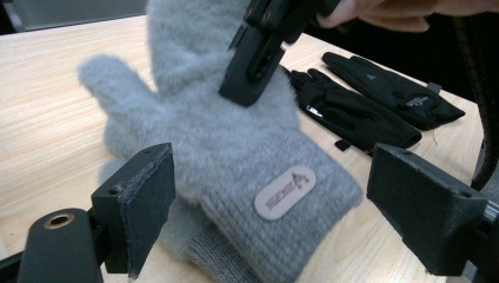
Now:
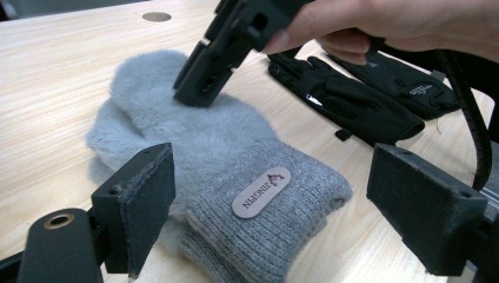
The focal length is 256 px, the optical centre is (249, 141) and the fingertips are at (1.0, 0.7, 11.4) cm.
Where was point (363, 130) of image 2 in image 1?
[362, 140]
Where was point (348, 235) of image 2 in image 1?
[348, 242]
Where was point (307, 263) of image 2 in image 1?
[309, 269]
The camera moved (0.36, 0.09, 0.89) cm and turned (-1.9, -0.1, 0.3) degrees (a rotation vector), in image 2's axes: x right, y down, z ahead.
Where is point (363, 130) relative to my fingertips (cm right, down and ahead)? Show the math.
Match in image 1: (362, 140)
Lens distortion: small
Without the rotation = (362, 140) rotated by (1.9, 0.1, -0.3) degrees = (363, 131)
Parallax in y = 131 − 130 = 1 px, too small to triangulate
Depth ≈ 27.3 cm
Right of the camera = (x − centre x) × depth / focal length = (363 − 249) × 27.3 / 256 = 12.2 cm
Down from the camera = (y − centre y) × depth / focal length = (130 − 141) × 27.3 / 256 = -1.2 cm
From the fingertips = (right, down, depth) − fingertips = (12.2, -1.2, 27.3) − (1.0, 0.7, 11.4) = (11.2, -1.9, 15.9) cm
Is that point where the fingertips would close? no
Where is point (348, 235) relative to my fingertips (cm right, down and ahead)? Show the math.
Match in image 1: (348, 242)
Lens distortion: small
Without the rotation = (348, 242) rotated by (1.9, 0.1, -0.3) degrees = (348, 232)
Parallax in y = 232 − 235 = -3 px, too small to triangulate
Depth ≈ 19.5 cm
Right of the camera = (x − centre x) × depth / focal length = (348 − 249) × 19.5 / 256 = 7.5 cm
Down from the camera = (y − centre y) × depth / focal length = (235 − 141) × 19.5 / 256 = 7.2 cm
From the fingertips = (right, down, depth) − fingertips = (7.5, 7.2, 19.5) − (1.0, 0.7, 11.4) = (6.5, 6.5, 8.1) cm
Is that point where the fingertips would close? no
